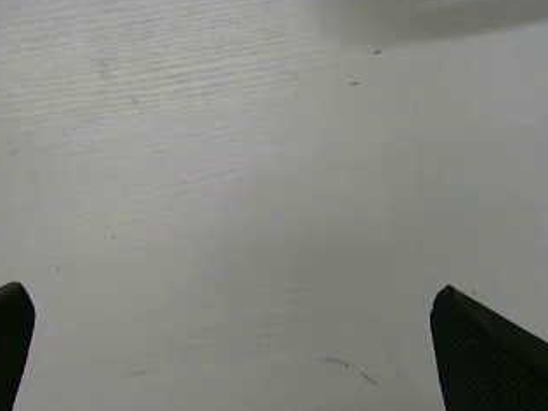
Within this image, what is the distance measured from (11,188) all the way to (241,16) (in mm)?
167

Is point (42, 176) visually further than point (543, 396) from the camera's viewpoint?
Yes

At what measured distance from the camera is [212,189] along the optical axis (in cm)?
39.4

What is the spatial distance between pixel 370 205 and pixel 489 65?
0.106 m

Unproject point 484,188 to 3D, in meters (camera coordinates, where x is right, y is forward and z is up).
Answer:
(0.121, 0.394, 0.010)

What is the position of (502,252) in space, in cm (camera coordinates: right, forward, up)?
(13.2, 39.5, -2.7)

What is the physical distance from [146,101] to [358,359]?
0.194 m

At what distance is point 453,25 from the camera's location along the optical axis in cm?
39.3

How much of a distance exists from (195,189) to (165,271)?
5.0 centimetres

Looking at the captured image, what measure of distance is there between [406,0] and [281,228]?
14.9 cm

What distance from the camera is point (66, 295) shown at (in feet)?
1.292

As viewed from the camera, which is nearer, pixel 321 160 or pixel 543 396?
pixel 543 396

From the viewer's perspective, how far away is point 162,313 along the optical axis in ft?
1.294

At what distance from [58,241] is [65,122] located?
0.070m

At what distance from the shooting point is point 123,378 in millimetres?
395

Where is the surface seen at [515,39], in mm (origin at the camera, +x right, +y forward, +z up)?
(138, 393, 95)

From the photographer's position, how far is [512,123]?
0.394m

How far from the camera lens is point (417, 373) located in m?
0.396

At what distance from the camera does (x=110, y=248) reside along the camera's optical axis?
1.291ft

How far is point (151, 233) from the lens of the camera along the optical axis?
0.394 metres
